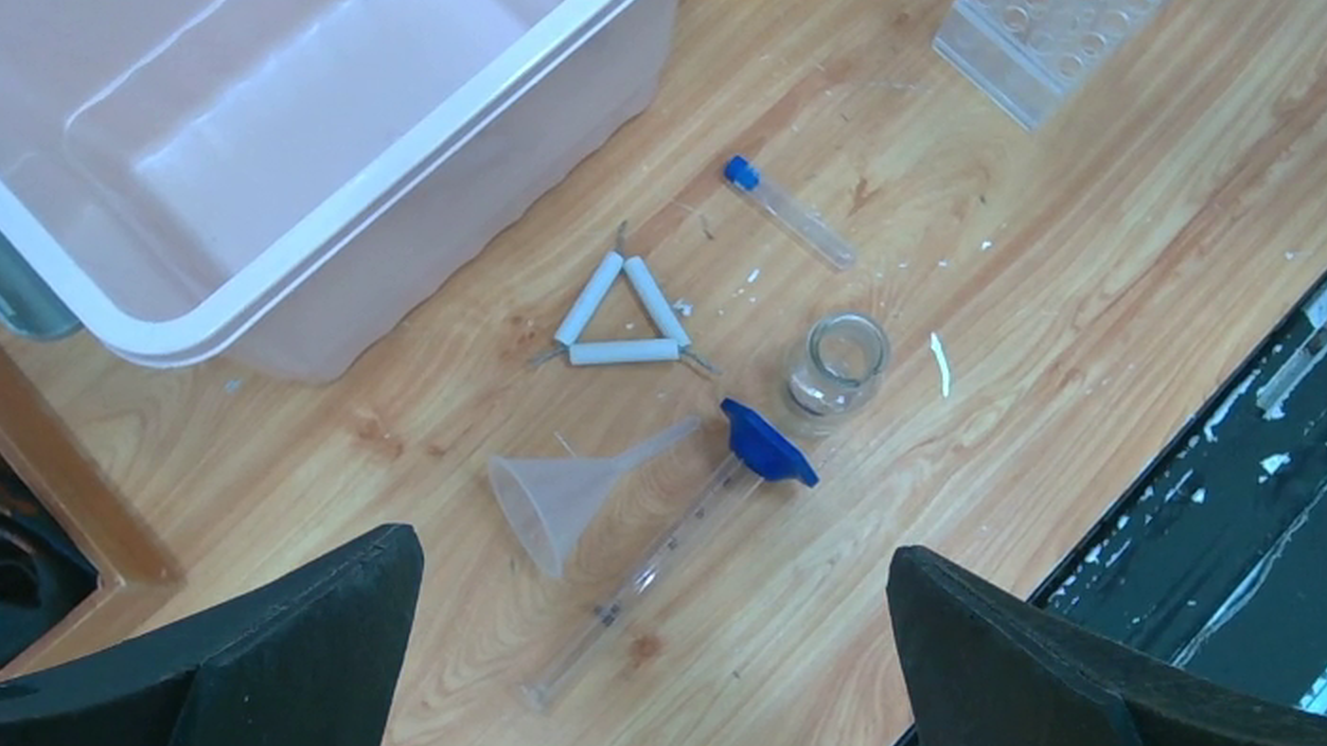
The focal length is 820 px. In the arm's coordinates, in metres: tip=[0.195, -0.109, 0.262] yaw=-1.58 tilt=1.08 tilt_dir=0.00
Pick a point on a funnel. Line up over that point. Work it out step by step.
Funnel: pixel (540, 508)
Spot straight below the gripper: (657, 596)
Offset right in the picture ~ -0.051 m
Offset up in the picture ~ 0.035 m
Picture right, in the arm's axes = (cos(yaw), sin(yaw)) = (cos(-1.58), sin(-1.58)) = (-0.009, -1.000)
Picture up, in the arm's axes = (-sin(yaw), cos(yaw)) = (1.000, -0.009)
Move = offset right * picture right + offset up * picture up = -0.051 * (-0.009, -1.000) + 0.035 * (1.000, -0.009) = (0.035, 0.051) m
New position = tip + move = (0.195, -0.109) + (0.035, 0.051) = (0.230, -0.058) m
Length of the move = sqrt(0.035**2 + 0.051**2) = 0.062 m
Already lined up (within 0.02 m)? 0.062 >= 0.02, so no
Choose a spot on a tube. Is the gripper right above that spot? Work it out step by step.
Tube: pixel (640, 589)
Spot straight below the gripper: (657, 596)
Offset right in the picture ~ -0.008 m
Offset up in the picture ~ 0.003 m
Picture right, in the arm's axes = (cos(yaw), sin(yaw)) = (cos(-1.58), sin(-1.58)) = (-0.009, -1.000)
Picture up, in the arm's axes = (-sin(yaw), cos(yaw)) = (1.000, -0.009)
Move = offset right * picture right + offset up * picture up = -0.008 * (-0.009, -1.000) + 0.003 * (1.000, -0.009) = (0.003, 0.008) m
New position = tip + move = (0.195, -0.109) + (0.003, 0.008) = (0.198, -0.101) m
Length of the move = sqrt(0.003**2 + 0.008**2) = 0.009 m
Lined up (within 0.02 m)? 0.009 < 0.02, so yes
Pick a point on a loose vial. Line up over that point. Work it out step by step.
Loose vial: pixel (790, 213)
Spot straight below the gripper: (657, 596)
Offset right in the picture ~ 0.066 m
Offset up in the picture ~ 0.201 m
Picture right, in the arm's axes = (cos(yaw), sin(yaw)) = (cos(-1.58), sin(-1.58)) = (-0.009, -1.000)
Picture up, in the arm's axes = (-sin(yaw), cos(yaw)) = (1.000, -0.009)
Move = offset right * picture right + offset up * picture up = 0.066 * (-0.009, -1.000) + 0.201 * (1.000, -0.009) = (0.200, -0.068) m
New position = tip + move = (0.195, -0.109) + (0.200, -0.068) = (0.395, -0.177) m
Length of the move = sqrt(0.200**2 + (-0.068)**2) = 0.211 m
Already lined up (within 0.02 m)? 0.211 >= 0.02, so no
